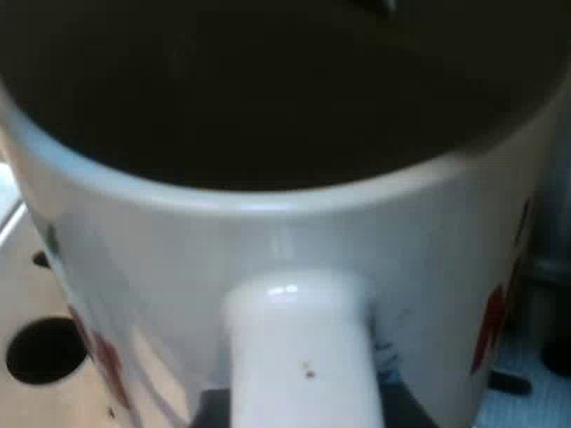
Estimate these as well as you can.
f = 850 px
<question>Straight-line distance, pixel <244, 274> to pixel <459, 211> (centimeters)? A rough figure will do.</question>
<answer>Approximately 3 centimeters</answer>
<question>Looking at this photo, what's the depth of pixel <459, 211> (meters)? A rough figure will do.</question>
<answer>Approximately 0.10 meters</answer>
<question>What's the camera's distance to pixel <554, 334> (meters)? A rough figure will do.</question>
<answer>Approximately 0.19 meters</answer>
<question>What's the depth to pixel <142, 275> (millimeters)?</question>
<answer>Approximately 110 millimeters</answer>
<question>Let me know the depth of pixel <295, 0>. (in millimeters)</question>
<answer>Approximately 154 millimeters</answer>
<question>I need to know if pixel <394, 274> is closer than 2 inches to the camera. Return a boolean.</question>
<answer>False</answer>
